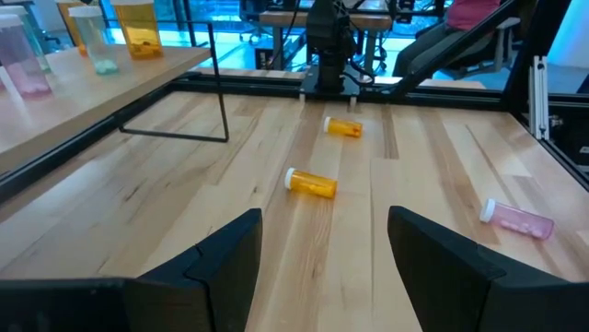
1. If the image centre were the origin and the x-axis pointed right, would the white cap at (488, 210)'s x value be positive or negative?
Positive
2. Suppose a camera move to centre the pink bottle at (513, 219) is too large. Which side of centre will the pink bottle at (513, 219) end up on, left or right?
Left
